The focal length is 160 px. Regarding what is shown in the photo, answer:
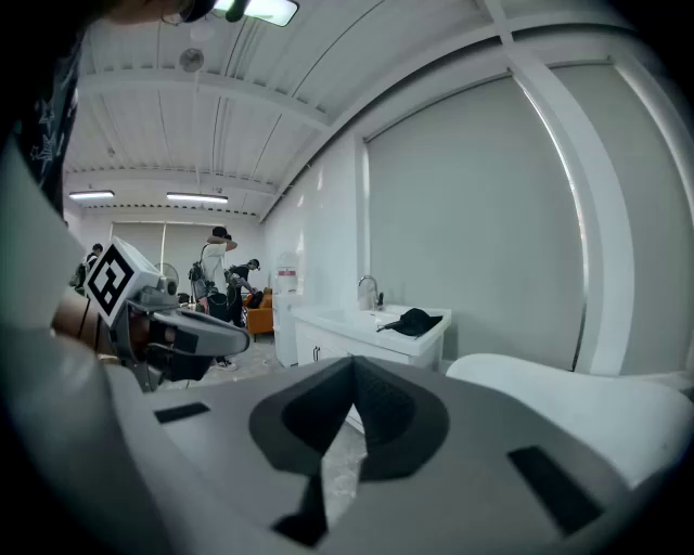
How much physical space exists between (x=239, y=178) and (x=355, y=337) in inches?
136.36

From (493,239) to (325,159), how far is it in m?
2.066

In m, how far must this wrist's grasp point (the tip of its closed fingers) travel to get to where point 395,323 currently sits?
0.753

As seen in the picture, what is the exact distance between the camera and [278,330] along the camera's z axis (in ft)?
5.703

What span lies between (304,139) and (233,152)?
1.121 meters

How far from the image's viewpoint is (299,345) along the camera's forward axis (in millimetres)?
1216

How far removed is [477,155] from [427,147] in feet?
1.385

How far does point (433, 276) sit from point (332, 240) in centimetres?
106.6

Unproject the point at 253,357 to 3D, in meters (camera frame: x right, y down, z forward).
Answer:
(-1.307, 1.102, 1.878)

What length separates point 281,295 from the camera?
1.770 meters

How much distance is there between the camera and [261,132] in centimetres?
158.7

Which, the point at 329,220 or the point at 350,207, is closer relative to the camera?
the point at 350,207

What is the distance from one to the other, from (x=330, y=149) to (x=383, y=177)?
996mm

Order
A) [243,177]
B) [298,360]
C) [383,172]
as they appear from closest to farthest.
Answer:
[298,360], [383,172], [243,177]

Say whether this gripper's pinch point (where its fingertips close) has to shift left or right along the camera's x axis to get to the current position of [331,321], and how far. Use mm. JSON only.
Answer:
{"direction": "left", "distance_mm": 99}

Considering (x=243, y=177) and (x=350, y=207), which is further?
(x=243, y=177)

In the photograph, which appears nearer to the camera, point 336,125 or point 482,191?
point 482,191

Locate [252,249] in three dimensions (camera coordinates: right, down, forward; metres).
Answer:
(-2.796, -0.723, 4.219)

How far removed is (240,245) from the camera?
13.202ft

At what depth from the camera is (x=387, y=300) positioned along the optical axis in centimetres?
136.7

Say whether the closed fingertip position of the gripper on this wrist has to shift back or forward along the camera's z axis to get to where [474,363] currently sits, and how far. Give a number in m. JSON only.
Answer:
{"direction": "forward", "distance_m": 0.460}

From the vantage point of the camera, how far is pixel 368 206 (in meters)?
1.530

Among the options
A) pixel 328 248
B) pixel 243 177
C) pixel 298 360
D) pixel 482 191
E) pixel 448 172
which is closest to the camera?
pixel 482 191

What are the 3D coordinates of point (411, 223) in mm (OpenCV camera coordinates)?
(479, -405, 1214)

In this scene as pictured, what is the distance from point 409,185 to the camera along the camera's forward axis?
3.994ft

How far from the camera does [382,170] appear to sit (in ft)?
4.659

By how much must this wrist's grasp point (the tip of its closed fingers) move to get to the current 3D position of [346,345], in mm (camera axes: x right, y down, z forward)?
(-14, 306, 694)
